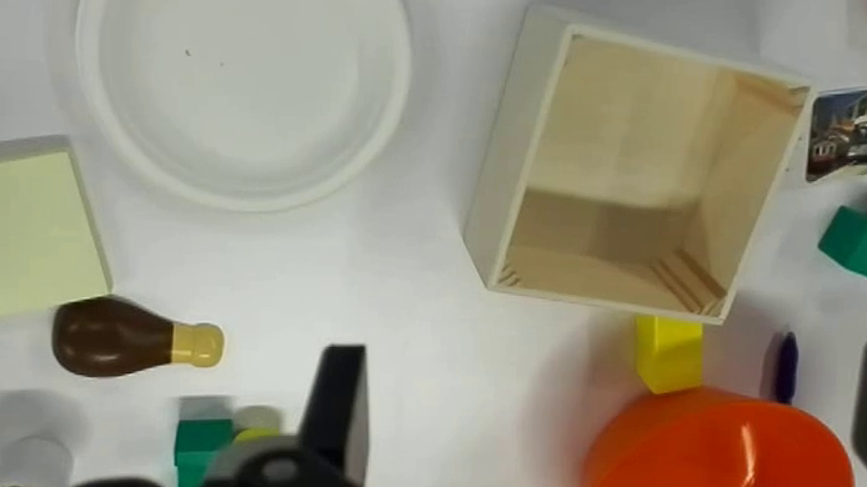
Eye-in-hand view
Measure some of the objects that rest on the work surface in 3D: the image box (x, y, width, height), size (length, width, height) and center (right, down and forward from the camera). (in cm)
- brown bottle toy: [52, 297, 173, 80]; [8.3, 3.7, 1.9]; [-15.2, 4.6, 47.8] cm
- wooden box: [465, 6, 345, 317]; [14.4, 13.4, 5.9]; [9.8, -3.8, 46.6] cm

